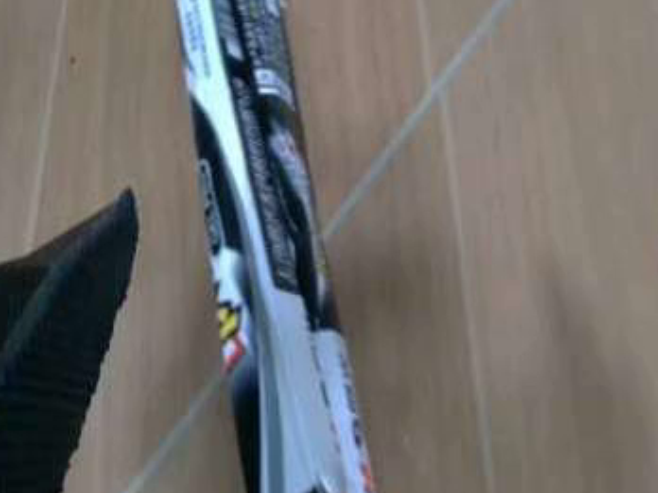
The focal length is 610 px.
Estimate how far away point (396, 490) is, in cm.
18.3
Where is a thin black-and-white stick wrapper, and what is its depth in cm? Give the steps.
Location: (275, 297)
Edges: (208, 248), (316, 230)
Span in the image = √((316 - 208)² + (248 - 230)²) = 109 px
True span ≈ 3.2 cm
Depth = focal length × true span / span in the image = 610 × 3.2 / 109 = 17.9 cm
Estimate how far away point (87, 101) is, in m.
0.23
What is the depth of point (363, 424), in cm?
19.0
